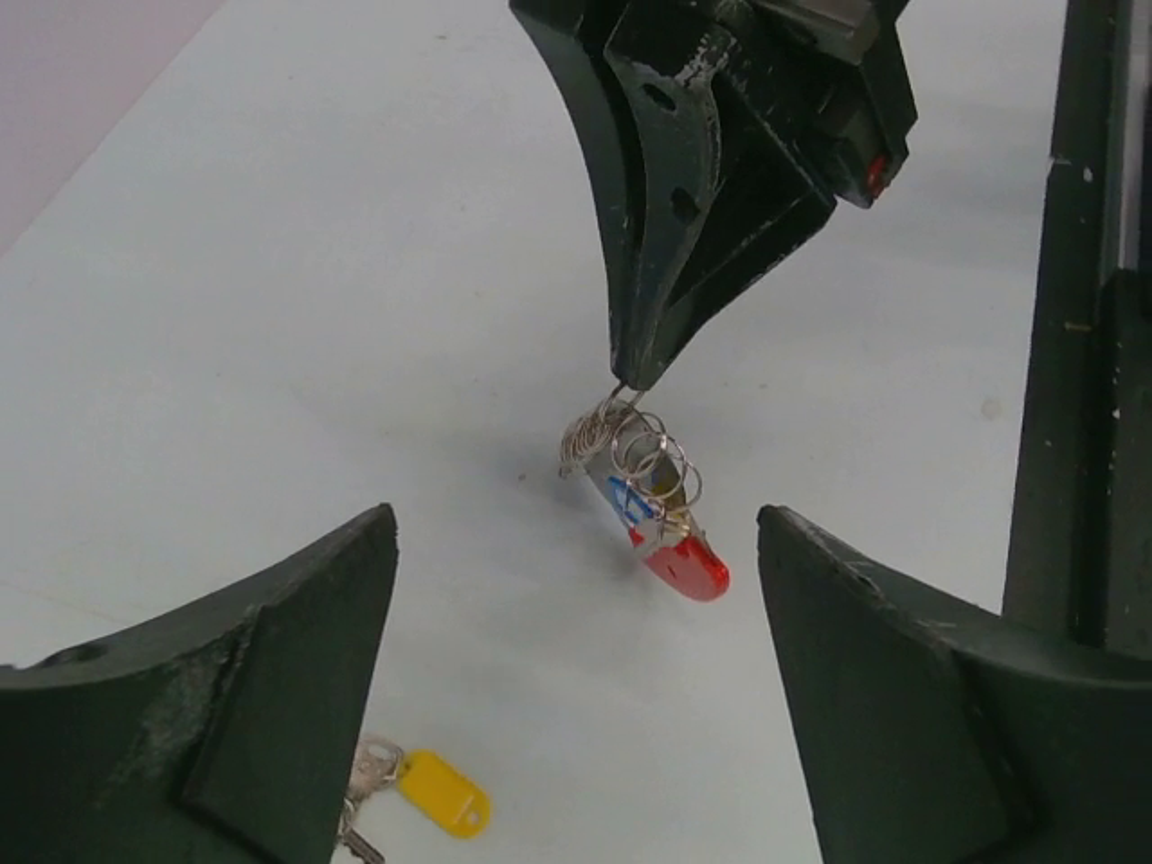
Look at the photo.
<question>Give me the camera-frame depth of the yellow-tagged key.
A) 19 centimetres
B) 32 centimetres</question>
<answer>B) 32 centimetres</answer>
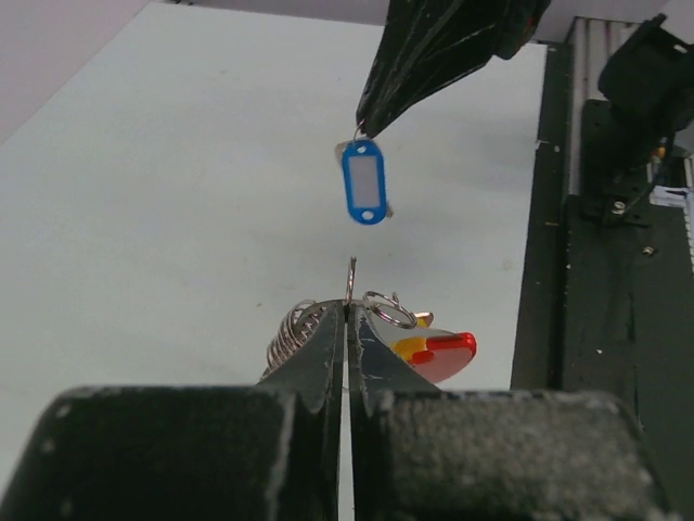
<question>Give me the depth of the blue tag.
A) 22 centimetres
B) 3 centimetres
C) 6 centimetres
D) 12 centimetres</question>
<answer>A) 22 centimetres</answer>
